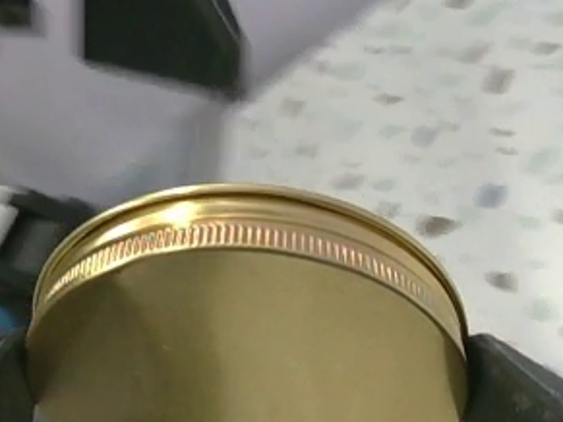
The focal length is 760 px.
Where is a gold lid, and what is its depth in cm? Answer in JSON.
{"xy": [246, 349], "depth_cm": 12.3}
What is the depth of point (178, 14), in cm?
16.3
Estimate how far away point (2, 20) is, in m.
0.210
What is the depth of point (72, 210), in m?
0.510
